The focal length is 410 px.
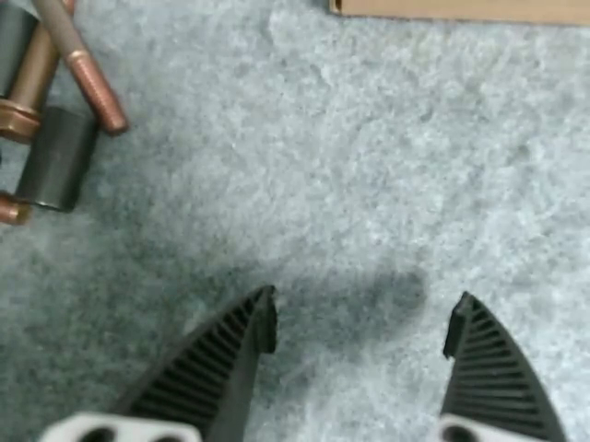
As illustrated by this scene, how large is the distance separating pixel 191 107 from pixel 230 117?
0.050 ft

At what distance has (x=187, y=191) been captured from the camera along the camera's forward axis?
0.15 metres

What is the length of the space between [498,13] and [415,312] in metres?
0.11

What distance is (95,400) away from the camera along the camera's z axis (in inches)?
5.46

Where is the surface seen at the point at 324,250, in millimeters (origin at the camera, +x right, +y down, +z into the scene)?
(6, 10, 140)

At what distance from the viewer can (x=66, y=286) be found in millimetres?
145

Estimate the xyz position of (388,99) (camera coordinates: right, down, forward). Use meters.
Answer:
(0.029, -0.043, 0.146)

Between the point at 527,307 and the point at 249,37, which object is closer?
the point at 527,307

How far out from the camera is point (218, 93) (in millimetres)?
151

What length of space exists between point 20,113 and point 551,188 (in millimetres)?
179

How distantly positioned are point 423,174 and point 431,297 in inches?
1.62

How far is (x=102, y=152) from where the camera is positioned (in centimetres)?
15.1

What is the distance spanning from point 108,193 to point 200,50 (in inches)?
2.45

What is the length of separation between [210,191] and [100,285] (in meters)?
0.05

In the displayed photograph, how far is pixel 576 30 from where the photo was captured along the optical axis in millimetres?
146

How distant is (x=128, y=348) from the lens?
14.0 cm

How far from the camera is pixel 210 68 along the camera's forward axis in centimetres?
15.2

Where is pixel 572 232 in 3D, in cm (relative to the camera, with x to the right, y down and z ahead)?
(8.6, 0.4, 13.5)

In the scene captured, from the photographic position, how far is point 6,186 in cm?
15.3
